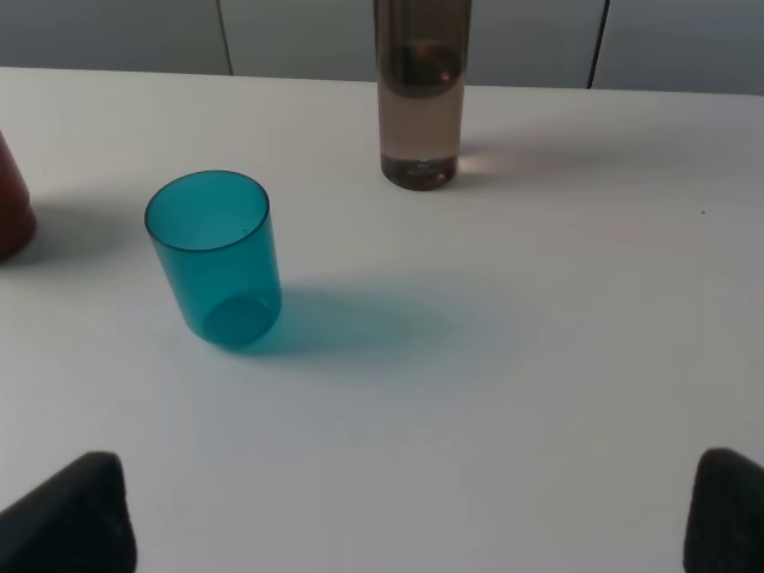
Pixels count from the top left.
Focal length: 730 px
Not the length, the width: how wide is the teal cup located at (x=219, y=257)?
6 centimeters.
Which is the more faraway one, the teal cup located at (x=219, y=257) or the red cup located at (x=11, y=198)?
The red cup.
